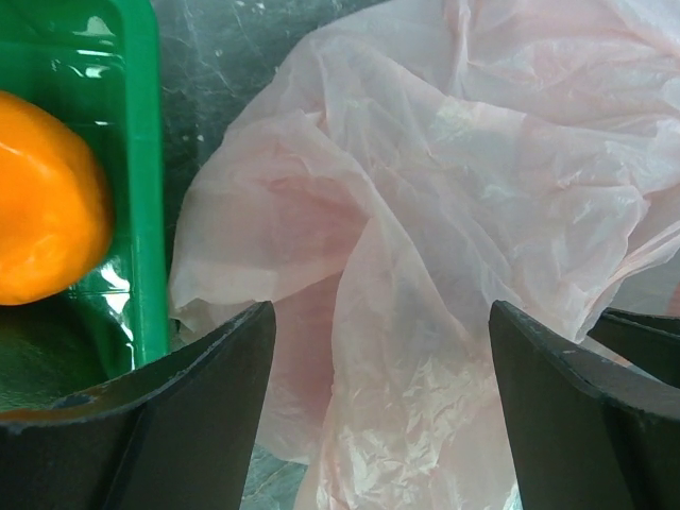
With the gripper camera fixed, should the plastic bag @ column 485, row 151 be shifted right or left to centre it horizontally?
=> left
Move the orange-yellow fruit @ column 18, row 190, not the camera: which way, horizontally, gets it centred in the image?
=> right
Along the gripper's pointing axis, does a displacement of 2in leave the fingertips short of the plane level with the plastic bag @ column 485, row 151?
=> yes
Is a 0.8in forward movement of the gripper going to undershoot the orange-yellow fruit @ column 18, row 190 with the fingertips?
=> yes
